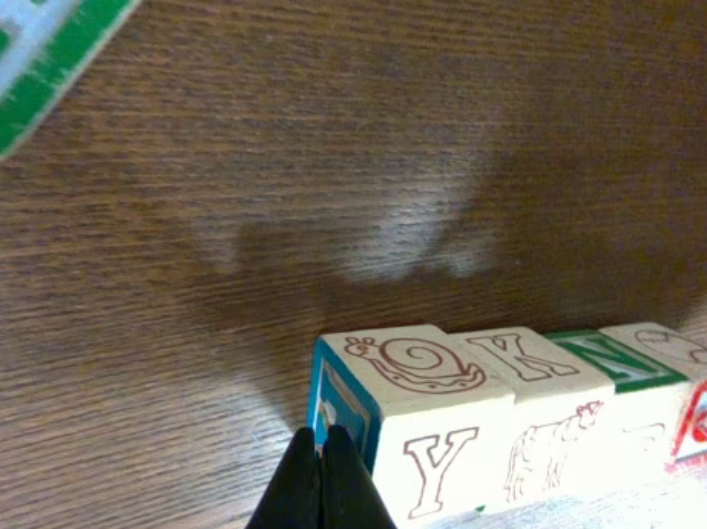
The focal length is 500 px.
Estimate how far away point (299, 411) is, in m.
0.117
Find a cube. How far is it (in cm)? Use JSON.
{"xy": [419, 400], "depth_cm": 9.1}
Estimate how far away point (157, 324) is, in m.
0.096
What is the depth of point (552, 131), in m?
0.121
